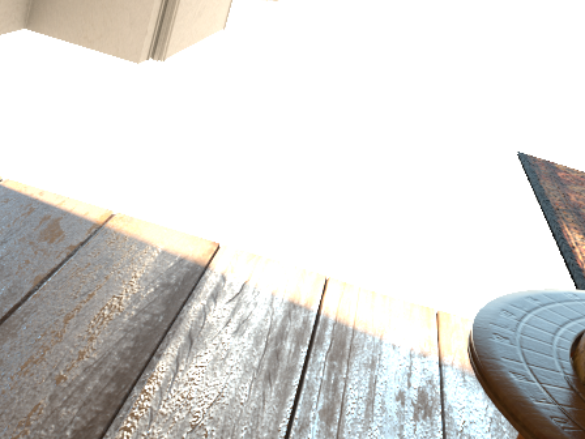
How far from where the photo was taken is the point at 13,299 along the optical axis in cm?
405

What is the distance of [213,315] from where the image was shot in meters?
4.43

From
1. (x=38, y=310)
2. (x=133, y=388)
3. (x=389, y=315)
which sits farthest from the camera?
(x=389, y=315)

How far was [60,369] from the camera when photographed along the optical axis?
3639mm

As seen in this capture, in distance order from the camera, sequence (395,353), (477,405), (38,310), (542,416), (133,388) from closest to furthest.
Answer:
(542,416) < (133,388) < (38,310) < (477,405) < (395,353)

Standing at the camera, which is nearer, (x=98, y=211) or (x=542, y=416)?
(x=542, y=416)

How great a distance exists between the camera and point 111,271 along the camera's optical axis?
4579 millimetres

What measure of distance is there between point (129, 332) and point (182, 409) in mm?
543

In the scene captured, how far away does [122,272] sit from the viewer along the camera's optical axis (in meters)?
4.60

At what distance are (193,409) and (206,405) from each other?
0.20 feet

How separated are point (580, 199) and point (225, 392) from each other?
5.61 m

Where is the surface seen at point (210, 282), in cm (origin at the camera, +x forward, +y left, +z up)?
(477, 33, -26)

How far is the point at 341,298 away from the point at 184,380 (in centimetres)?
138

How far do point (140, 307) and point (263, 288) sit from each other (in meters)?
0.73

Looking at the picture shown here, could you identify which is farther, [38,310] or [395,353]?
[395,353]

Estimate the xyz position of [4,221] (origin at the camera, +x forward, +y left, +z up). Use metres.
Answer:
(4.78, 1.17, -0.01)

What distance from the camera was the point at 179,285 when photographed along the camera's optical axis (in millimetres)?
4635

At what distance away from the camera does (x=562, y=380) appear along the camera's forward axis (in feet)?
6.00

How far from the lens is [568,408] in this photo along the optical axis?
5.64ft

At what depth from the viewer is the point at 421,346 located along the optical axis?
4747 mm

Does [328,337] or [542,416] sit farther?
[328,337]

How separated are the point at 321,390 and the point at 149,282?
91cm

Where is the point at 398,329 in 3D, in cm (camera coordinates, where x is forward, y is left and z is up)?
(487, -45, -47)
